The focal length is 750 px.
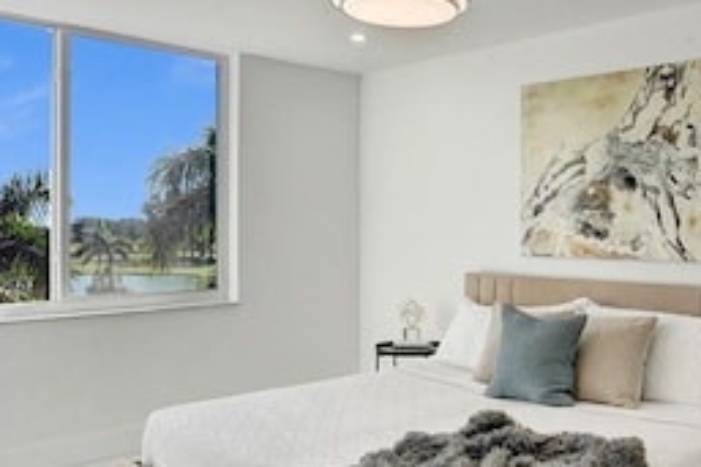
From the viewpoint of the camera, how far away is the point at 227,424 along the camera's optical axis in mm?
3138

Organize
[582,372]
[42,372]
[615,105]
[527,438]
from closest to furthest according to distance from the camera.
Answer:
1. [527,438]
2. [582,372]
3. [615,105]
4. [42,372]

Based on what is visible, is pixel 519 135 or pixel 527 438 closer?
pixel 527 438

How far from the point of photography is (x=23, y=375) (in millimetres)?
4521

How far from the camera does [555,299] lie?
412cm

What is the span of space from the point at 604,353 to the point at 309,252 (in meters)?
2.73

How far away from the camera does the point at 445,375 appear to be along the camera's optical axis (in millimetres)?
3953

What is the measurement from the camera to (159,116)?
16.8 ft

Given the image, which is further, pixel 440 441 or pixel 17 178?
pixel 17 178

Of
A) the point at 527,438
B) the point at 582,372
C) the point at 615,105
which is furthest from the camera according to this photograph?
the point at 615,105

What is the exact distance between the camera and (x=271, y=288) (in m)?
5.40

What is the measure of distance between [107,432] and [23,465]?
0.44 metres

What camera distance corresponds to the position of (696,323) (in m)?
3.25

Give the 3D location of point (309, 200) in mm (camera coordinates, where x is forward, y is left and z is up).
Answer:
(5534, 233, 233)

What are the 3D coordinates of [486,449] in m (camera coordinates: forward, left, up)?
(2.56, -0.48, -0.75)

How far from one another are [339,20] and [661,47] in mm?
1754

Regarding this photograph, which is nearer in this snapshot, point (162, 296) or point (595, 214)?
point (595, 214)

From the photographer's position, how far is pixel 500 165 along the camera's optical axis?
15.0ft

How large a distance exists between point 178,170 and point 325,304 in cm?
137

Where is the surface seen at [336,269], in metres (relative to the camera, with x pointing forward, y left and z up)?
(5.70, 0.05, -0.26)

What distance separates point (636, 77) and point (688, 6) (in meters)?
0.44

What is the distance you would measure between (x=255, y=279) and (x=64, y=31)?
6.08ft

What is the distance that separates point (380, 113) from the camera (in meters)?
5.54
